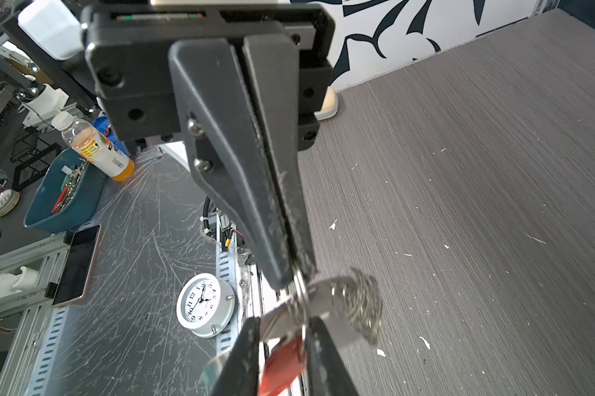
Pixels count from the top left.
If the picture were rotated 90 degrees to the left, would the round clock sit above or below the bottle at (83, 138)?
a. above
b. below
a
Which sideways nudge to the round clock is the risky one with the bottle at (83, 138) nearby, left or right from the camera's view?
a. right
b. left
b
